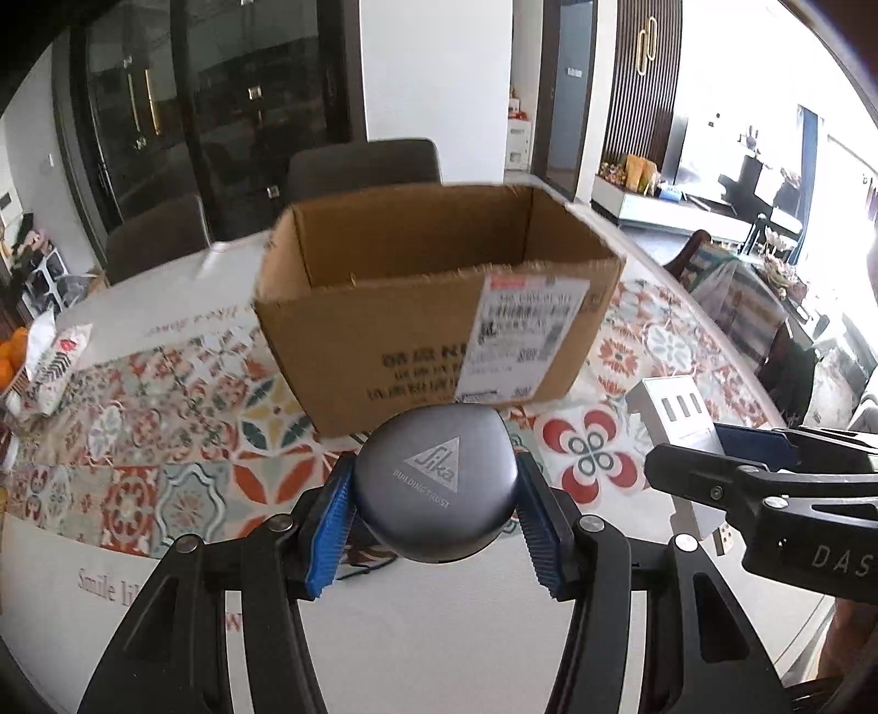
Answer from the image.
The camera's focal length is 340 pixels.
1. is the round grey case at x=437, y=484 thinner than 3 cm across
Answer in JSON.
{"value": false}
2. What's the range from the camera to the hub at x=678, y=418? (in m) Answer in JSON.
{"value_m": 0.121}
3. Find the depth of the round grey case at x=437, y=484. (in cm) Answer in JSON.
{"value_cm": 9.7}
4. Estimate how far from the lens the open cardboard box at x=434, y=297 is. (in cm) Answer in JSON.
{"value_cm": 18.4}
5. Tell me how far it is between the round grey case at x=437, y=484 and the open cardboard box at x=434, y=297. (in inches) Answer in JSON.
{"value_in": 4.5}
